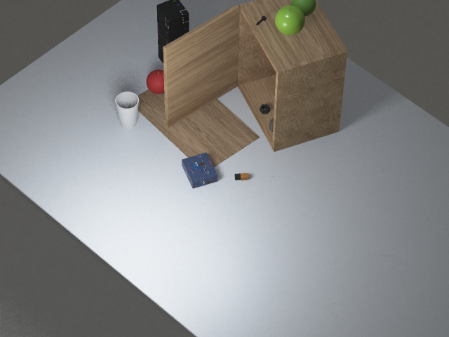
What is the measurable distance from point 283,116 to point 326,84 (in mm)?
148

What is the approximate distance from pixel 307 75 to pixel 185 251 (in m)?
0.574

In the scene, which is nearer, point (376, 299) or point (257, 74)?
point (376, 299)

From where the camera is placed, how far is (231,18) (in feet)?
14.511

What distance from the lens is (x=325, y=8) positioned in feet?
19.622

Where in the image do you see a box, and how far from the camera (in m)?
(199,170), 4.439 m

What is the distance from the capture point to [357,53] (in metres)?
5.840

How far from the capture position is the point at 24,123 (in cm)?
457.9

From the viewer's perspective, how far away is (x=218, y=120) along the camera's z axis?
15.062 ft

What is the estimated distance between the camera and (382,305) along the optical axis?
4202 mm

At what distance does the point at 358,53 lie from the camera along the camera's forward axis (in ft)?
19.160

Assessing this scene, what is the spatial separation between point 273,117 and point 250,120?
0.214 feet

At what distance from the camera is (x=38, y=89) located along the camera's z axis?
4659 millimetres

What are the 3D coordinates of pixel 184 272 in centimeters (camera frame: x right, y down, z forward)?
(-10.7, 27.6, 426.0)

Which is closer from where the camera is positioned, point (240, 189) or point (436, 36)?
point (240, 189)

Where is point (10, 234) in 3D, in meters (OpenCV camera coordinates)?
(-0.707, 0.219, 5.310)

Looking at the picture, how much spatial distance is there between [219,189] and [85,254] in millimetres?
964

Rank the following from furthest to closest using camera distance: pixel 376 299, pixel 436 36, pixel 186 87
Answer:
pixel 436 36, pixel 186 87, pixel 376 299
